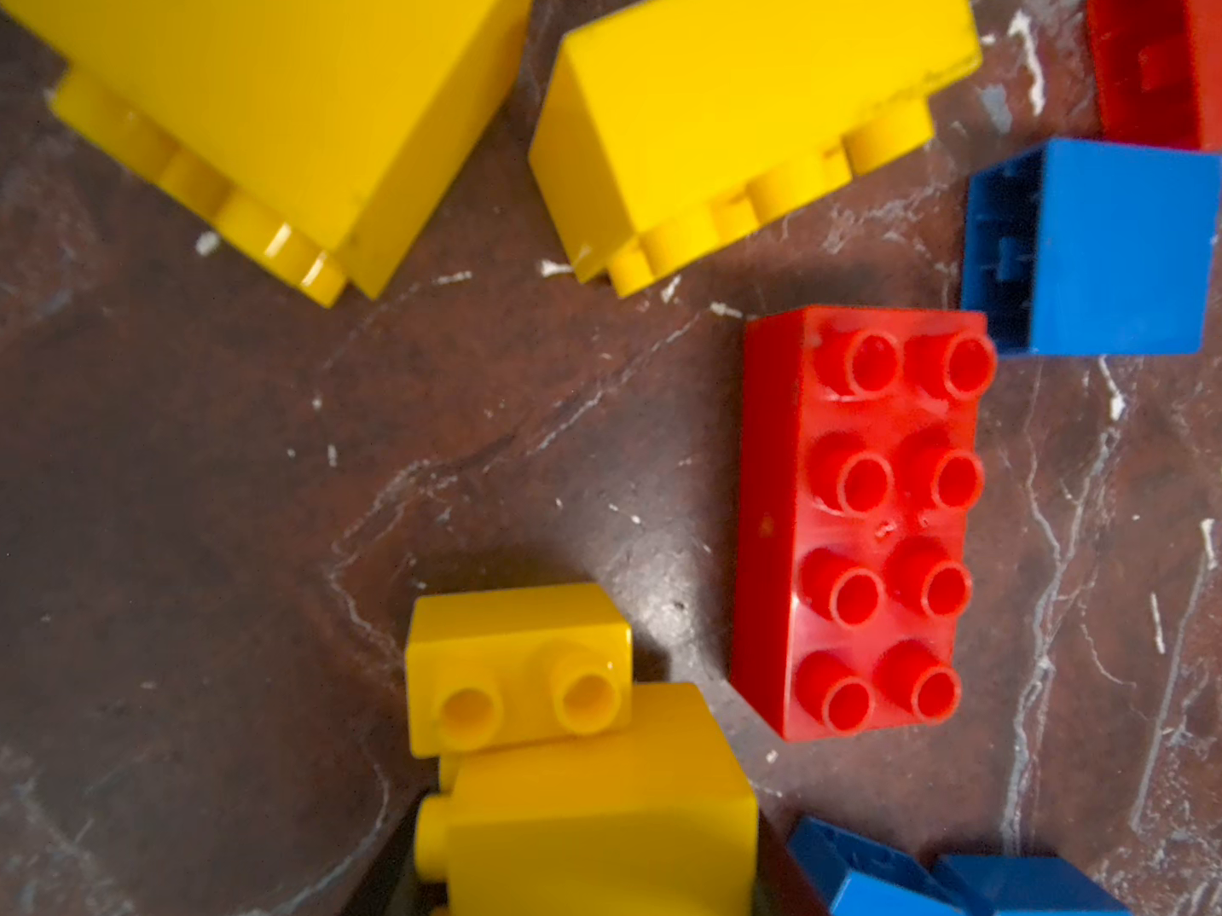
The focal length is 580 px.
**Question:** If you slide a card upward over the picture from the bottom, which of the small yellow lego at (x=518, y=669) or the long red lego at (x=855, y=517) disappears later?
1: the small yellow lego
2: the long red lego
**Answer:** 2

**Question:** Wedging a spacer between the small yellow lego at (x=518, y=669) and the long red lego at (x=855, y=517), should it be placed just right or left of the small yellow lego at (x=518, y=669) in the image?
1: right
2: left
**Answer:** 1

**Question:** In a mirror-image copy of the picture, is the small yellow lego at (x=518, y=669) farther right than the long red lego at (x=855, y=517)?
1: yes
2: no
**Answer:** 1

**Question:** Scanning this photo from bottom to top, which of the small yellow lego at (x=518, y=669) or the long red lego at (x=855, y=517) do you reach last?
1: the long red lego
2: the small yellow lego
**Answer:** 1

